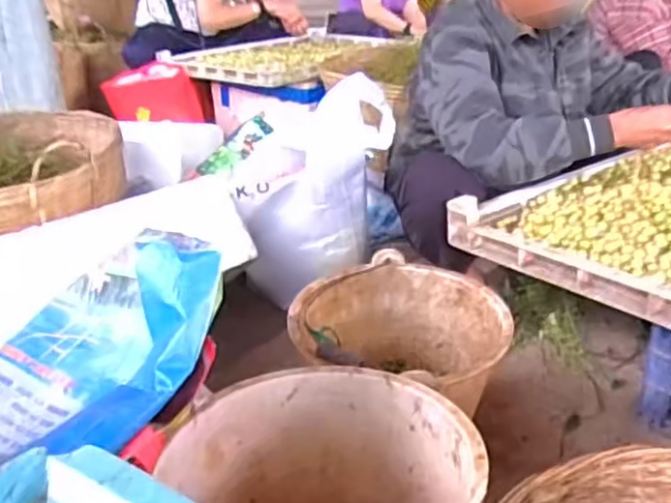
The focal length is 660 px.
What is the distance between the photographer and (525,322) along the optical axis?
1.234 meters

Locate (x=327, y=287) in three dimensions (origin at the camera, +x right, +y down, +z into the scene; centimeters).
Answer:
(-1.1, 5.5, 98.9)

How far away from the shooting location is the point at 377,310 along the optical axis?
1054 millimetres

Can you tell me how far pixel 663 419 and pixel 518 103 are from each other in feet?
1.799

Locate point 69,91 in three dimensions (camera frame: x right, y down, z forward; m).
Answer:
(-0.827, -0.498, 2.058)

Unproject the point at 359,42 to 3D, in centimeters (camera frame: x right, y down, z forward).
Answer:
(9.3, -79.9, 250.4)

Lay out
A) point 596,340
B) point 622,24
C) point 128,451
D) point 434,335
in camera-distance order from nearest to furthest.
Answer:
point 128,451, point 434,335, point 596,340, point 622,24

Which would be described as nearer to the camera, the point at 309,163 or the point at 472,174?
the point at 472,174

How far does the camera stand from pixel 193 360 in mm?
651

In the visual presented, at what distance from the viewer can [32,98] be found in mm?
1503

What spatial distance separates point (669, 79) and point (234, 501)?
0.990 metres

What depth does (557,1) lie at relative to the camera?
1211 mm

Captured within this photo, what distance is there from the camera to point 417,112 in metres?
1.233

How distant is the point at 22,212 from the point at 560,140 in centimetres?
86.8

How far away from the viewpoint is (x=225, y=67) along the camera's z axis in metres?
1.985

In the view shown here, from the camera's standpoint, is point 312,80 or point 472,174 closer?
point 472,174

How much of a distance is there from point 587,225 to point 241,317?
68.1 centimetres

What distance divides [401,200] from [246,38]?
170.1cm

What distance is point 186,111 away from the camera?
210.2 cm

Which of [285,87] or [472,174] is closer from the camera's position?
[472,174]

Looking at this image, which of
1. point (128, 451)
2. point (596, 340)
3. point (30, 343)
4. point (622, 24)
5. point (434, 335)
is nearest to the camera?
point (128, 451)

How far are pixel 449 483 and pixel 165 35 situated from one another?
2038mm

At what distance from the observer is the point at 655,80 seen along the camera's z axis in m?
1.182
